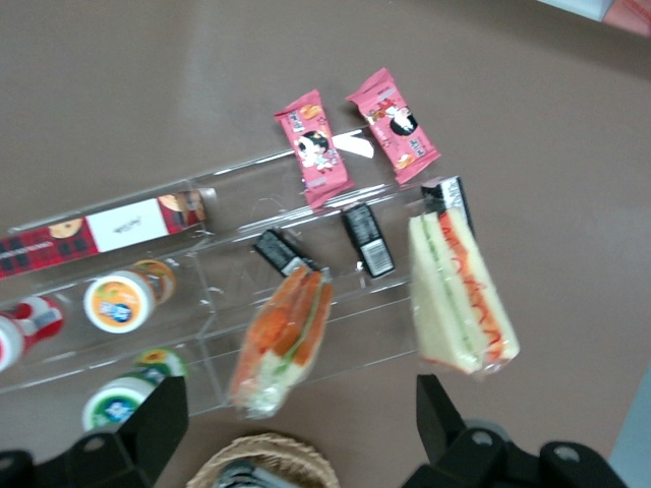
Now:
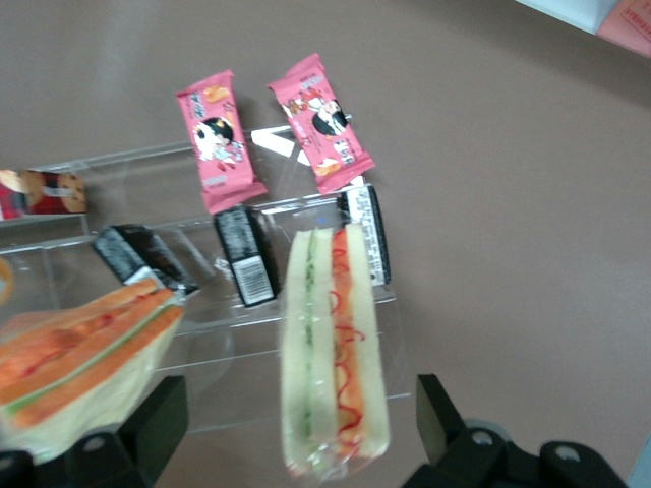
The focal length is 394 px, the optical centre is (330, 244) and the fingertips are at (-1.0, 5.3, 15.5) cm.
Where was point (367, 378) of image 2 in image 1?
[496, 311]
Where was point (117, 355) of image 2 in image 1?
[316, 320]
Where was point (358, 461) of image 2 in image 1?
[503, 361]
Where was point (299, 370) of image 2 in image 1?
[449, 312]
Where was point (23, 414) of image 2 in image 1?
[297, 358]
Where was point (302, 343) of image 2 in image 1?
[445, 295]
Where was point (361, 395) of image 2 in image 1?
[496, 323]
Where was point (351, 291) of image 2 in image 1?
[467, 256]
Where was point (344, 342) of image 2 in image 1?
[473, 291]
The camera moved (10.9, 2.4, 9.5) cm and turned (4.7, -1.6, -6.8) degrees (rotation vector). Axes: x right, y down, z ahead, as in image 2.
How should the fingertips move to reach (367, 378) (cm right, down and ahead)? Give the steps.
Match in image 1: (496, 311)
Lens distortion: small
Corrected for the turn = (496, 311) rotated by (-4.7, 1.6, 6.8) degrees = (501, 366)
Disparity in x = 501 - 367 = 134 px
Pixels from centre = 501 - 330 = 171 px
Depth = (focal length × move right - pixels from centre × move ahead) / disparity = (394 × 10.9 - 171 × 9.5) / 134 = (4294.6 - 1624.5) / 134 = 2670.1 / 134 = 19.9 cm
Right of the camera = (x - centre x) × depth / focal length = (367 - 330) × 19.9 / 394 = 1.9 cm
Down from the camera = (y - centre y) × depth / focal length = (378 - 244) × 19.9 / 394 = 6.8 cm
From the fingertips = (right, down, depth) - fingertips = (1.9, 6.8, 19.9) - (-1.0, 5.3, 15.5) = (2.9, 1.5, 4.4) cm
Would the fingertips close on that exact spot? no
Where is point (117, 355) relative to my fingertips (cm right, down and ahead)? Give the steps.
Match in image 1: (316, 320)
Lens distortion: small
Corrected for the turn = (316, 320) rotated by (-4.7, 1.6, 6.8) degrees = (316, 352)
Disparity in x = 316 - 117 = 199 px
Pixels from centre = 316 - 330 = -14 px
Depth = (focal length × move right - pixels from centre × move ahead) / disparity = (394 × 10.9 - (-14) × 9.5) / 199 = (4294.6 - (-133)) / 199 = 4427.6 / 199 = 22.2 cm
Right of the camera = (x - centre x) × depth / focal length = (117 - 330) × 22.2 / 394 = -12.0 cm
Down from the camera = (y - centre y) × depth / focal length = (355 - 244) × 22.2 / 394 = 6.3 cm
From the fingertips = (right, down, depth) - fingertips = (-12.0, 6.3, 22.2) - (-1.0, 5.3, 15.5) = (-11.0, 1.0, 6.7) cm
Would the fingertips close on that exact spot? no
